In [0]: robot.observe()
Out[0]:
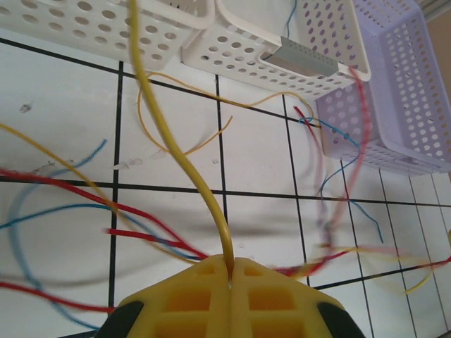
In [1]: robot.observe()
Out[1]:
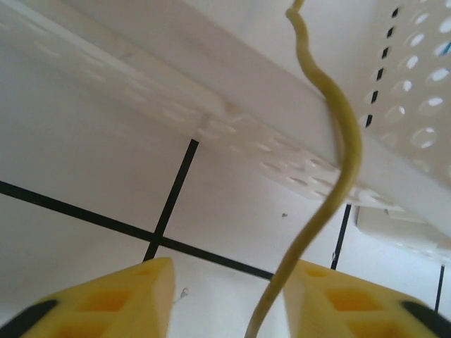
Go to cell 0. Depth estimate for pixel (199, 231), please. 24 centimeters
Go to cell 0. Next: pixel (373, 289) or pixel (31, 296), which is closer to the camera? pixel (31, 296)
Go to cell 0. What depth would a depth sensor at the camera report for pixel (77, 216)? 19 centimeters
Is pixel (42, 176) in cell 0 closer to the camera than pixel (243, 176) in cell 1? no
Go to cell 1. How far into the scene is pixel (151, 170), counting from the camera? 12 centimeters
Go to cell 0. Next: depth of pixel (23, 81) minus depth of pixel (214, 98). -9 centimeters
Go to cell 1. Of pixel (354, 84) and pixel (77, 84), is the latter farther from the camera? no
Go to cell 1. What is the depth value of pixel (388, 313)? 6 centimeters
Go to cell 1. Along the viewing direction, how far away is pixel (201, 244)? 13 centimeters
